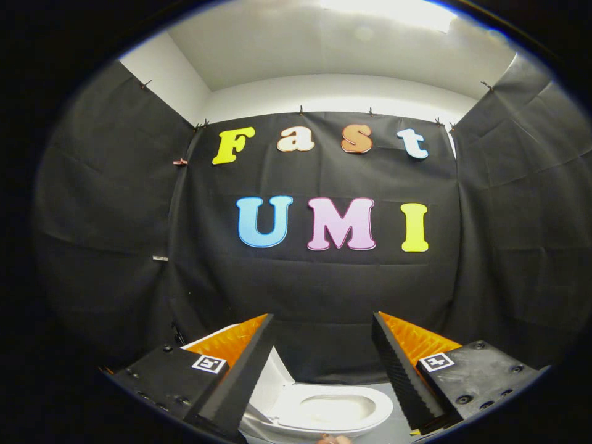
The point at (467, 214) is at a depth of 90.1 centimetres.
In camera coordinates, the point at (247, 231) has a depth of 107.1 centimetres.
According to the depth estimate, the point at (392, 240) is 96.0 centimetres from the camera.
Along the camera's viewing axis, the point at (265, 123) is 143.9 centimetres out.
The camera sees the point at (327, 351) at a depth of 85.1 centimetres.
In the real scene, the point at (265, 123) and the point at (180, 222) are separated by 106.0 centimetres, point to point.
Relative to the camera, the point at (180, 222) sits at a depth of 115.3 centimetres.
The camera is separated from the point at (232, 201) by 116.1 centimetres.
